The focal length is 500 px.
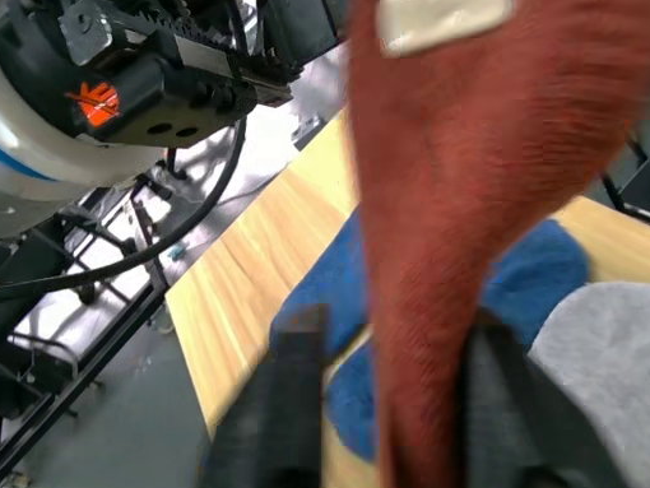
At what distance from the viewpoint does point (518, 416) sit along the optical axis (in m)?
0.06

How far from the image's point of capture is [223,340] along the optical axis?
442 mm

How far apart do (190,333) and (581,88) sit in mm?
457

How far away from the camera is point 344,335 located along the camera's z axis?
0.34 metres

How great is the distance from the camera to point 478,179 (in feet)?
0.23

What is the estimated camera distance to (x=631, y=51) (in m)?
0.06

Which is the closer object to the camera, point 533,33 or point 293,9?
point 533,33

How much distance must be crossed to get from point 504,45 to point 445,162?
0.02 metres

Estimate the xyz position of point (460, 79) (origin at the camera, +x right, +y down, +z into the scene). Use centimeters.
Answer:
(2.3, -2.8, 8.4)

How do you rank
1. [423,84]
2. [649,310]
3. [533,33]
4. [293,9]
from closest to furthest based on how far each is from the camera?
[533,33], [423,84], [293,9], [649,310]

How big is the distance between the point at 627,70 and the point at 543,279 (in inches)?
8.98

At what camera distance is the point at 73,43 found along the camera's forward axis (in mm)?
115

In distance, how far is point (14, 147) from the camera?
0.13m

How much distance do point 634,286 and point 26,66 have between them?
0.26 metres

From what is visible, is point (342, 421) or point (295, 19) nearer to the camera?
point (295, 19)

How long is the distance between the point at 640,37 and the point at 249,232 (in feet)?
1.55

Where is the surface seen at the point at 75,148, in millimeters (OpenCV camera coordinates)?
(-70, -27, 141)

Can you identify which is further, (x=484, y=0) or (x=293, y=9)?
(x=293, y=9)

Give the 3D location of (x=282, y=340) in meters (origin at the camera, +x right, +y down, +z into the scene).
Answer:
(-0.007, 0.016, 0.080)

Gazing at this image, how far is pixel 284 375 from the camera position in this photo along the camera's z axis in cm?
7.2

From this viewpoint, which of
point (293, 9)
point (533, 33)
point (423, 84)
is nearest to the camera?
point (533, 33)

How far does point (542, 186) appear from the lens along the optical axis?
0.07 metres

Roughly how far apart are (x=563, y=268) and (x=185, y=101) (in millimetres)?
226
